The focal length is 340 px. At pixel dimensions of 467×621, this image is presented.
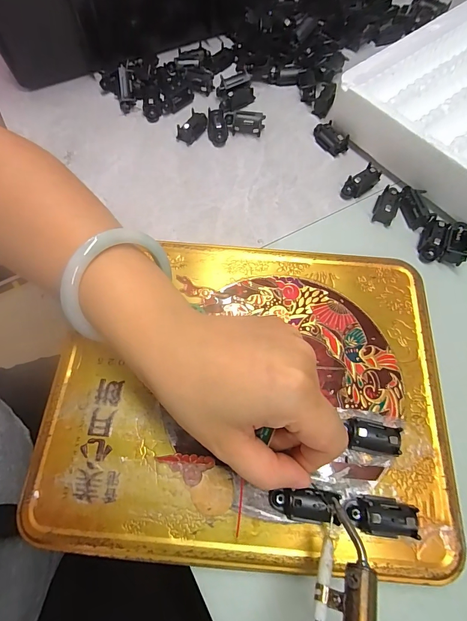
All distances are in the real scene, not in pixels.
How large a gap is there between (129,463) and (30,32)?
14.27 inches

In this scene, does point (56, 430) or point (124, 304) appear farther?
point (56, 430)

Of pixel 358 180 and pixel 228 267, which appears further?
pixel 358 180

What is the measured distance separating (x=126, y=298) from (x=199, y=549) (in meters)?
0.136

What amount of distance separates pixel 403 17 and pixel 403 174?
0.233 meters

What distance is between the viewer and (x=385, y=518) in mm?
175

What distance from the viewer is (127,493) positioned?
0.186m

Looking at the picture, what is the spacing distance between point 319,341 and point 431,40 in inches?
12.30

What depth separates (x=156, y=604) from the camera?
31.4cm

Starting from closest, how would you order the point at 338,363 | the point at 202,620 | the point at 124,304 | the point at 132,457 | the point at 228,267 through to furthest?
the point at 124,304, the point at 132,457, the point at 338,363, the point at 228,267, the point at 202,620

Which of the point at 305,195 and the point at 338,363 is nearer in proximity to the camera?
the point at 338,363

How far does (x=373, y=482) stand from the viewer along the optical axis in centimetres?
19.0

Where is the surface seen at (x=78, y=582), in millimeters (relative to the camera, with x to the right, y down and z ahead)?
(-144, 255, 318)

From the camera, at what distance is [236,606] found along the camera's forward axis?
0.595ft

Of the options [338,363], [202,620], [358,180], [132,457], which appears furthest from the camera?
[202,620]

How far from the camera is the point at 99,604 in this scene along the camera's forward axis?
309 millimetres

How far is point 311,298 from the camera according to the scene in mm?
233

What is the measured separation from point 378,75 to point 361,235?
149 millimetres

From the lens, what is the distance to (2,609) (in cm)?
25.6

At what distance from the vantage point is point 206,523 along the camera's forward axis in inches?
7.16

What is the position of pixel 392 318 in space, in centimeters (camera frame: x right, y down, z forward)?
(10.7, 0.5, 23.0)

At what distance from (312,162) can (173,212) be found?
0.435ft

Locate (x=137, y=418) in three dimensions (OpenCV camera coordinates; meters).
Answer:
(-0.057, 0.064, 0.201)
